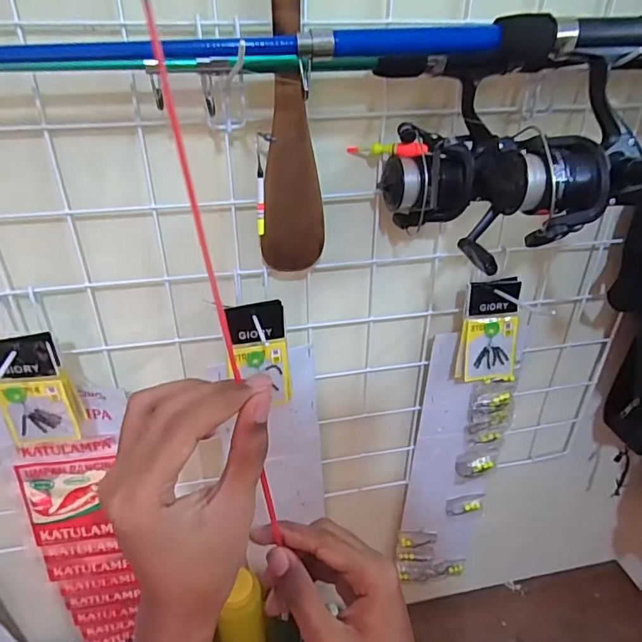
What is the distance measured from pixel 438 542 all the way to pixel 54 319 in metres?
0.525

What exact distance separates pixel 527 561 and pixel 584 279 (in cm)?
48.7

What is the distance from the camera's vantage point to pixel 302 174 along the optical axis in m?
0.368

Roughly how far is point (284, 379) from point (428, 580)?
44.6cm

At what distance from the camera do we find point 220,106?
1.123 feet

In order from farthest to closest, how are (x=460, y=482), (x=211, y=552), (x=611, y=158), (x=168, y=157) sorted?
(x=460, y=482) → (x=168, y=157) → (x=611, y=158) → (x=211, y=552)

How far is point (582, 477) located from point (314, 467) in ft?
1.330

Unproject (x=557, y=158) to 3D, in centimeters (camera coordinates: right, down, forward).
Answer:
(14.7, -10.1, 30.9)

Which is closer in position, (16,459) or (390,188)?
(390,188)

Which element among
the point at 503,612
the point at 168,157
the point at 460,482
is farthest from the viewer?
the point at 503,612

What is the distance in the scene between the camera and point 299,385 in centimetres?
47.6

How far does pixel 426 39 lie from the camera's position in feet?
1.015

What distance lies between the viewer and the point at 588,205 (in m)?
0.320

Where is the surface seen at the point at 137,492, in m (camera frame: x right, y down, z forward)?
(-0.081, 0.076, 0.220)

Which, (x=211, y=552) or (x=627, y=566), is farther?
(x=627, y=566)

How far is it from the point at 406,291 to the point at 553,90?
0.197 metres

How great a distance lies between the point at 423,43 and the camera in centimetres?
31.1

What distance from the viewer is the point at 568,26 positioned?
29.1 centimetres

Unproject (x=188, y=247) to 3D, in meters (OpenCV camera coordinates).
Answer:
(-0.107, -0.059, 0.401)

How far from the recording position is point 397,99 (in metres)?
0.376

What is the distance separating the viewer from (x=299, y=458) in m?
0.531

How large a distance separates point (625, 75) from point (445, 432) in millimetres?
370

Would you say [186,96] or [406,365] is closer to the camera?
[186,96]
